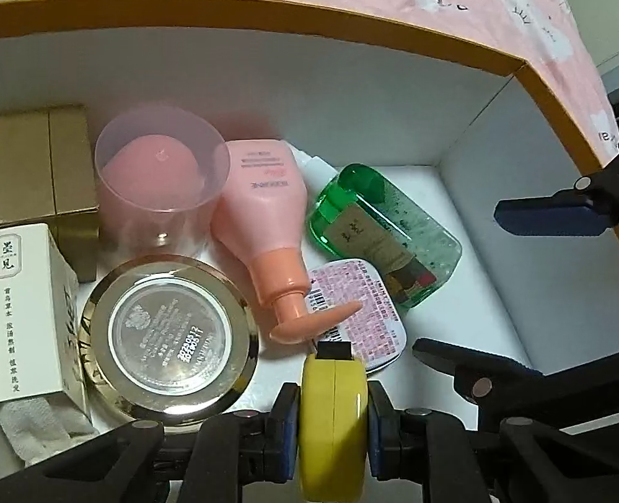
Compute the depth of the green gel bottle at (385,235) in camera coordinates.
(A) 13 cm
(B) 23 cm
Answer: B
Next, the distance between the orange-rimmed box at (241,0) and the yellow tape measure at (331,422).
(A) 39 cm
(B) 25 cm
(C) 16 cm
Answer: C
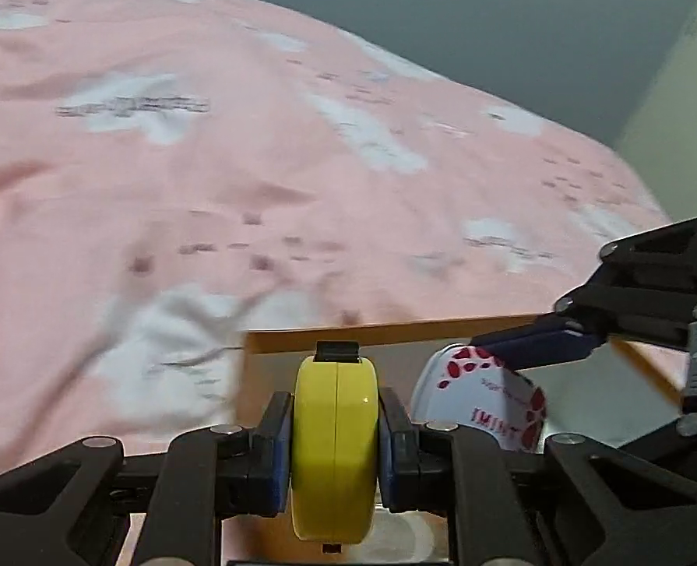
Compute the depth of the orange box at (416,329) in camera coordinates.
(A) 19 cm
(B) 39 cm
Answer: B
Next, the distance between the pink bed at (26,229) and point (305,393).
(A) 61 cm
(B) 34 cm
Answer: B
